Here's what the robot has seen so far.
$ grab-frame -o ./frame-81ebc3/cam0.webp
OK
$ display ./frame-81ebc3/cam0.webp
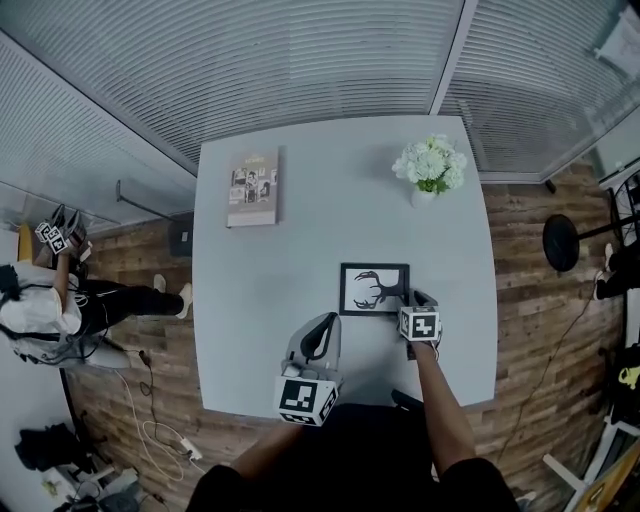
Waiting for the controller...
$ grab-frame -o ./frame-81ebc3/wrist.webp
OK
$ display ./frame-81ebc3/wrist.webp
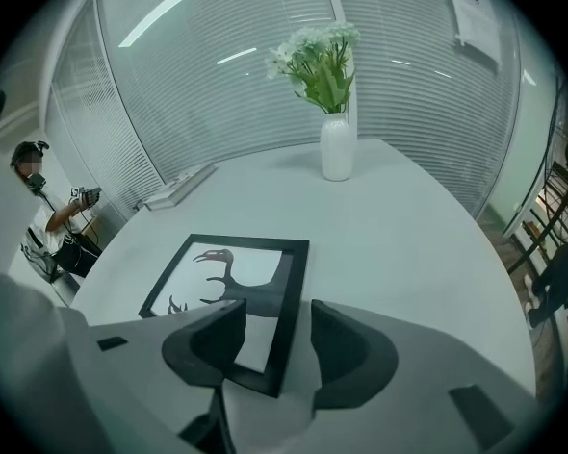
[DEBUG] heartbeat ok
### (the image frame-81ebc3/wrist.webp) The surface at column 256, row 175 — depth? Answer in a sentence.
The camera is 15.2 inches from the surface at column 256, row 175.

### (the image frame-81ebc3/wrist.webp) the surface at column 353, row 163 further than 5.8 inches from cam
yes

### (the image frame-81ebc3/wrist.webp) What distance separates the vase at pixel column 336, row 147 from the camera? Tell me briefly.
9.2 inches or so.

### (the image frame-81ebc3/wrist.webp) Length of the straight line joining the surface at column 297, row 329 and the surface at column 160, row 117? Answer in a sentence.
They're about 37.9 inches apart.

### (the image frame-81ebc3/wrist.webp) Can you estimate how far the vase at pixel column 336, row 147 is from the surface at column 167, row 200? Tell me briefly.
About 18.4 inches.

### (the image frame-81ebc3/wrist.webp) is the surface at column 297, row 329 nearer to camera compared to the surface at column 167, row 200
yes

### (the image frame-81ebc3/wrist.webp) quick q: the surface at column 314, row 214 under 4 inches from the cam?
no

